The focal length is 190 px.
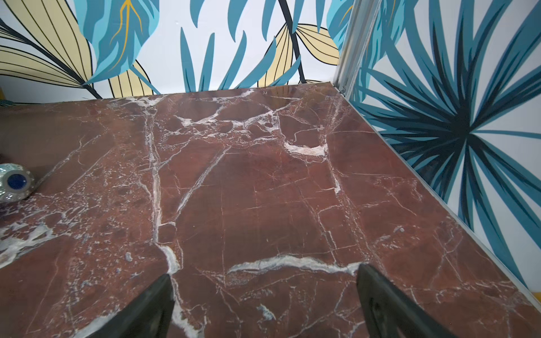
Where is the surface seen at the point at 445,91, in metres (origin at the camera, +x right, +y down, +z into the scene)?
(0.251, -0.097, 0.265)

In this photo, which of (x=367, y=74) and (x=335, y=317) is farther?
(x=367, y=74)

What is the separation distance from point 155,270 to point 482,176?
1.260 feet

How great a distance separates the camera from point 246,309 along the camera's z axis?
0.506ft

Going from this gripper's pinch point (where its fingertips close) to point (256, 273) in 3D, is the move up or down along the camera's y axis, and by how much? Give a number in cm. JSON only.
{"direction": "down", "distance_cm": 4.0}

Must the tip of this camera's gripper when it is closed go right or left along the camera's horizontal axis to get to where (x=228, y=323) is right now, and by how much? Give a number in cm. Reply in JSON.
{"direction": "left", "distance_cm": 3.0}

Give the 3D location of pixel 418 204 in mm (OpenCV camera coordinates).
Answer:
(181, 43, 225)

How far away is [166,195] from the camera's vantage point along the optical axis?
0.222m

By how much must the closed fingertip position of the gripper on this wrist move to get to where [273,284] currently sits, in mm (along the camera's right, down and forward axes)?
(6, 46, 71)

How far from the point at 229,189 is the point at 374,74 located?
0.366m

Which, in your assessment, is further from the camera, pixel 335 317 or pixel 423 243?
pixel 423 243

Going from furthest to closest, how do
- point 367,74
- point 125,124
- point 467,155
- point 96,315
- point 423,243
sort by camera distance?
point 367,74, point 125,124, point 467,155, point 423,243, point 96,315

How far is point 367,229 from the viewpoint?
0.202 meters

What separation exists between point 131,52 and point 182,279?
0.381 meters

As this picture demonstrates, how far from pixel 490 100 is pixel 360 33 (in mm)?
250

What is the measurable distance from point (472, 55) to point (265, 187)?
0.966ft

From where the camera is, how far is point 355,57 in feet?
1.337

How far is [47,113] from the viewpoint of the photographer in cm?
31.9

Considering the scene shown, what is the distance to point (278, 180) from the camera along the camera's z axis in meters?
0.242

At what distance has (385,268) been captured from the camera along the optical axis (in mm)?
178

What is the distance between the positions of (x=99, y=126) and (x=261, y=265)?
321 millimetres

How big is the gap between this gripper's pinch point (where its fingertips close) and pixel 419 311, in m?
0.060

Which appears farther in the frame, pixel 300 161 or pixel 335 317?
pixel 300 161

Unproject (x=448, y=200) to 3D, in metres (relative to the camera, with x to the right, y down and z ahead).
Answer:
(0.269, 0.047, 0.280)

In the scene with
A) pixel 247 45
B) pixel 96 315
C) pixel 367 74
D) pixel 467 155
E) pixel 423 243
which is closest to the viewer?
pixel 96 315

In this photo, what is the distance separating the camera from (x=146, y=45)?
0.345 metres

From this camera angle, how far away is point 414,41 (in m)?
0.298
